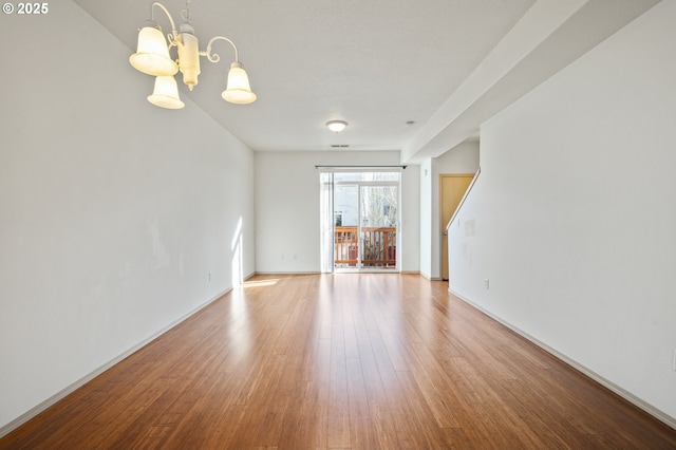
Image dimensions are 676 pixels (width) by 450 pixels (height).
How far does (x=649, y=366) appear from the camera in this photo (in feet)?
5.93

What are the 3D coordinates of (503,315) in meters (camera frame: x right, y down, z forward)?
(1.82, 0.99, 3.40)

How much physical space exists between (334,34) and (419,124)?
2.64 meters

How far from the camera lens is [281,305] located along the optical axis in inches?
164

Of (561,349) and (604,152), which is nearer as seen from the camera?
(604,152)

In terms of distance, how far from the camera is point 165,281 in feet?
10.4

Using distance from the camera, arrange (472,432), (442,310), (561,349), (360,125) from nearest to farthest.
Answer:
(472,432) → (561,349) → (442,310) → (360,125)

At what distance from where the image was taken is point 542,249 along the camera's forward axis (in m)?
2.76

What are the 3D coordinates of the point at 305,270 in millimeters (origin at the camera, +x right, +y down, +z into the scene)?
(-691, 985, 6648)

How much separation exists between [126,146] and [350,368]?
8.42 ft

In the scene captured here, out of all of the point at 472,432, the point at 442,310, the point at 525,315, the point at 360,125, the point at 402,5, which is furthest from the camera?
the point at 360,125

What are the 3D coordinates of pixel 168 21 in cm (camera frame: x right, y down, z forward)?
(-127, -153, 233)

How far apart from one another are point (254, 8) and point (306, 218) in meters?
4.68

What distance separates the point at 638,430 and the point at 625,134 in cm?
171

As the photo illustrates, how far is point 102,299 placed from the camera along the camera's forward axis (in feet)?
7.52

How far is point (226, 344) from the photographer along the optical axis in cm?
286

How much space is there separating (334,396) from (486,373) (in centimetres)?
117

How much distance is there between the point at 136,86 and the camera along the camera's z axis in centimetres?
269

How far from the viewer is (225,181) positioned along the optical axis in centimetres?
492

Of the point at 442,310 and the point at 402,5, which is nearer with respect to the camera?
the point at 402,5

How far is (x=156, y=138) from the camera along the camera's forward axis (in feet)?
9.97

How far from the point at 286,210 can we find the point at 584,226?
5.21 meters

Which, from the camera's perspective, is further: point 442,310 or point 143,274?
point 442,310
